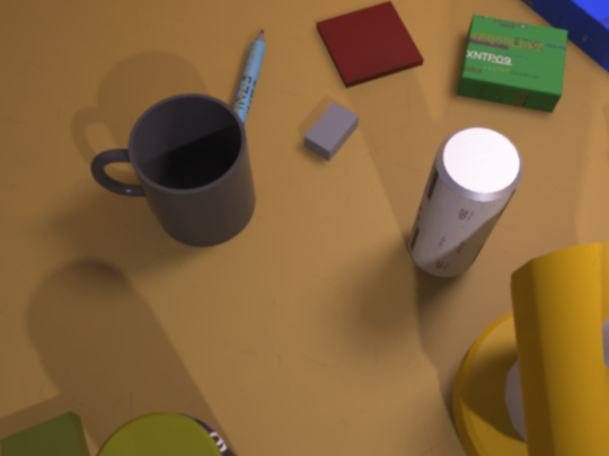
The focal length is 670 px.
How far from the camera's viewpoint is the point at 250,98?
22.70 inches

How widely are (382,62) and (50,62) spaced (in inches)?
11.89

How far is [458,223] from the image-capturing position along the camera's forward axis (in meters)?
0.427

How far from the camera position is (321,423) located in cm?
47.0

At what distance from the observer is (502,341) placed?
45.8cm

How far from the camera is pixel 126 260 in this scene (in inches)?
20.60

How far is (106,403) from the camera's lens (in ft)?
1.564

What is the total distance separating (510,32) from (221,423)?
1.330 ft

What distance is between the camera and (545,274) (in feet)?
1.182

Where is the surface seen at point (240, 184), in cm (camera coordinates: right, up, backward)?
(-4.5, 3.1, -47.7)

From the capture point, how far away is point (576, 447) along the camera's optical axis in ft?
1.047

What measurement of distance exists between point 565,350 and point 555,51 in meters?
0.329

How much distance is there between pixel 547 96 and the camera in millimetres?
560

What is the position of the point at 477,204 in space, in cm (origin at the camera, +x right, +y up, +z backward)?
(10.3, 1.4, -40.0)

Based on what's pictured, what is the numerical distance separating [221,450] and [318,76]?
0.366 metres

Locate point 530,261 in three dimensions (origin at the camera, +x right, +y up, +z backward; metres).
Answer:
(0.125, -0.019, -0.370)
